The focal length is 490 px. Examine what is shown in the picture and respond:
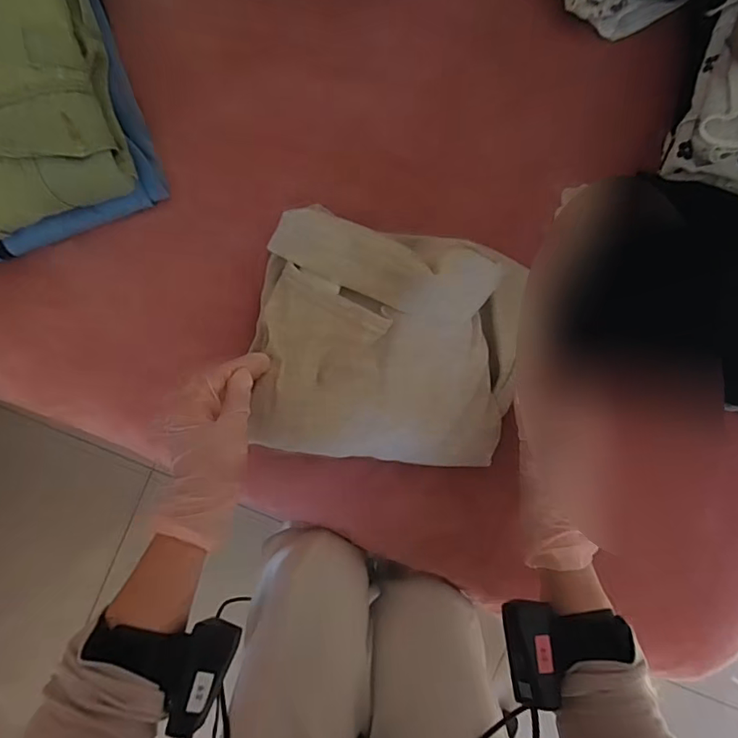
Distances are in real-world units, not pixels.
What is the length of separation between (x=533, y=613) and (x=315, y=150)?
476 millimetres

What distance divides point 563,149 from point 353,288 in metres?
0.26

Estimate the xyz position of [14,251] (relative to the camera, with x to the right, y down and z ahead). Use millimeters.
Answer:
(-347, -115, 484)

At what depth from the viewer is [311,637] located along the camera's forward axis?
1.541ft

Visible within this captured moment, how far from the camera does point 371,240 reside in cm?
44.1

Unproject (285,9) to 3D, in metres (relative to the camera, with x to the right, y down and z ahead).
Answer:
(-0.083, -0.356, 0.490)

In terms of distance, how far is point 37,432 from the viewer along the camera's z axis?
4.042 ft

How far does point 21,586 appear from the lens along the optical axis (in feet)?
3.83

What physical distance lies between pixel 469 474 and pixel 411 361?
135 mm

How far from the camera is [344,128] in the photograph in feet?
1.71

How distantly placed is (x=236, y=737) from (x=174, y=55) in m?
0.63

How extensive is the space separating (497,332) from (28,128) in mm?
445

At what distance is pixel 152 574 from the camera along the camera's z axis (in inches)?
13.88

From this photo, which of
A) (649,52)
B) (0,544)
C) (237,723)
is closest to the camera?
(237,723)

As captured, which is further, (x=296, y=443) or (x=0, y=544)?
(x=0, y=544)

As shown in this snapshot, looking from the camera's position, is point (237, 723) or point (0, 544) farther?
point (0, 544)

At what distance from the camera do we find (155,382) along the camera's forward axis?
1.676 feet

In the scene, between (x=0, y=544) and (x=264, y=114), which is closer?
(x=264, y=114)

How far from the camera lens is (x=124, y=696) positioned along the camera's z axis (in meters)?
0.31

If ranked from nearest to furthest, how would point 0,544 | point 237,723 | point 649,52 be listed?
point 237,723 → point 649,52 → point 0,544

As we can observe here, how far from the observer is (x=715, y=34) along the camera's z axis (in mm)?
443

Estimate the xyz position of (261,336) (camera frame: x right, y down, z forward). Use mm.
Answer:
(-105, -31, 480)

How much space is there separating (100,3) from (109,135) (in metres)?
0.17
